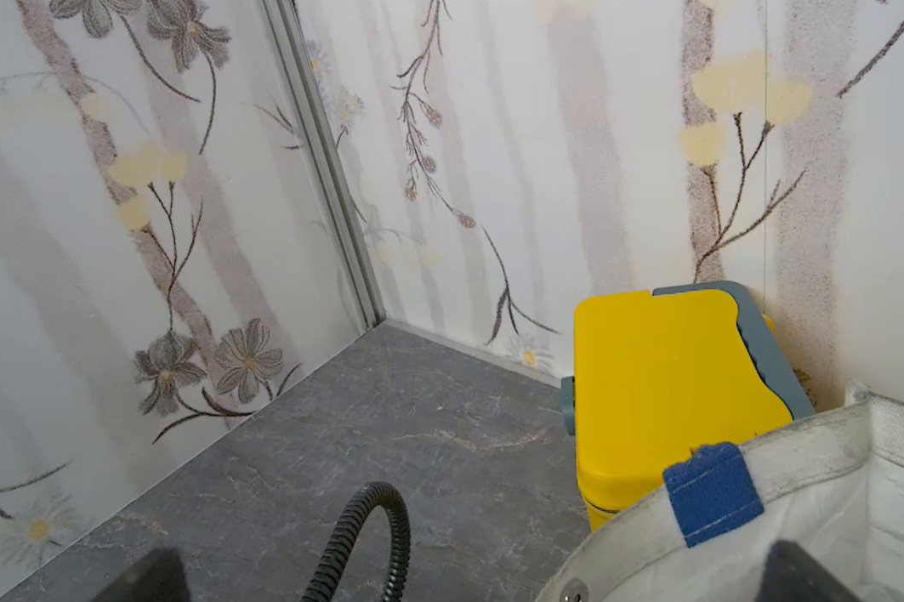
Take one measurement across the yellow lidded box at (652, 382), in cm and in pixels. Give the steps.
True size: about 18.3 cm
Endpoints: (567, 427), (767, 322)
Size in the image = sqrt((767 - 567)^2 + (427 - 322)^2) = 226 px
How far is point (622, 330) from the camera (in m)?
0.496
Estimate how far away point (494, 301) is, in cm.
77.0
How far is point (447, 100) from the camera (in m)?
0.676
